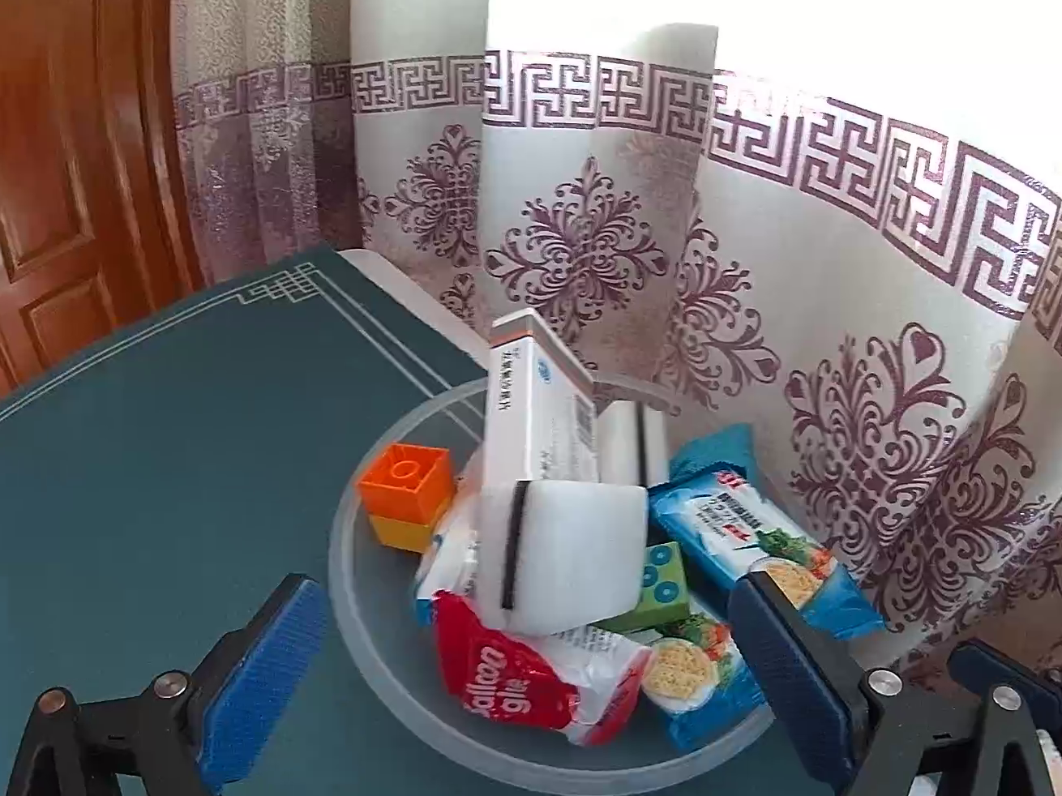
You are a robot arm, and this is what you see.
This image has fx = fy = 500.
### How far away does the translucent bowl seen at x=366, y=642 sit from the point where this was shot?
around 16.7 centimeters

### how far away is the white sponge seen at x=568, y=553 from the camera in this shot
around 13.9 centimeters

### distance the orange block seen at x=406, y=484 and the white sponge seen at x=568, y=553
around 9.8 centimeters

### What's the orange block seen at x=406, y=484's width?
around 4.2 centimeters

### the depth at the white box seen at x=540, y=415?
around 19.5 centimeters

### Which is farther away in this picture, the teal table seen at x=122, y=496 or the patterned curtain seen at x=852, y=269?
the teal table

